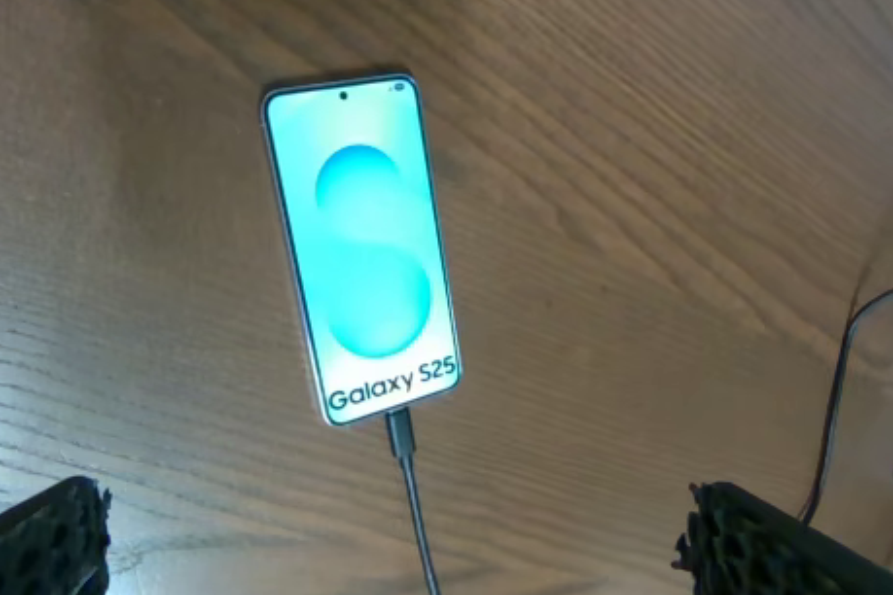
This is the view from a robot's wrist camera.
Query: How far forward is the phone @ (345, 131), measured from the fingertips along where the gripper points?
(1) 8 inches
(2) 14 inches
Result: (1)
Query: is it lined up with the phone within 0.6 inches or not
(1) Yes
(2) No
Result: (2)
